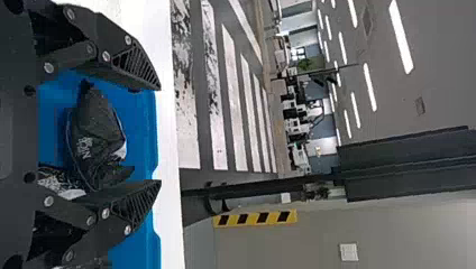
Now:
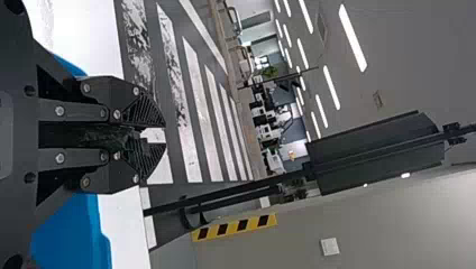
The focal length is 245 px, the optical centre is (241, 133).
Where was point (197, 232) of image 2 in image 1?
[218, 218]
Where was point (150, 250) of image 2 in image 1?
hidden
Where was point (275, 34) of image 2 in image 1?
[316, 25]
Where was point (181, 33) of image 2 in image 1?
[220, 19]
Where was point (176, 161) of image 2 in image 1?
[205, 148]
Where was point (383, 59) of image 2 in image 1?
[433, 62]
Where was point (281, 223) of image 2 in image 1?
[301, 222]
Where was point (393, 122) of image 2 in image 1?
[437, 135]
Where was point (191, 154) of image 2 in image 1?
[219, 141]
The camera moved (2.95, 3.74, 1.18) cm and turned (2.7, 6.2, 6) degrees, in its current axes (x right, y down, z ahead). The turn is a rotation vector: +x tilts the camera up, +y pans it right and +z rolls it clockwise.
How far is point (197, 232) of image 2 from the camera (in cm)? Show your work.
Match in image 1: (218, 218)
Lens distortion: small
With the camera's turn undone = (218, 218) rotated by (-2.7, -6.2, -6) degrees = (200, 236)
Parallax in y = 236 - 232 = 4 px, too small to triangulate
Depth by eye ≈ 225.9 cm
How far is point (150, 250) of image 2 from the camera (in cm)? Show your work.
Match in image 1: hidden, so can't triangulate
Depth by eye ≈ 163.2 cm
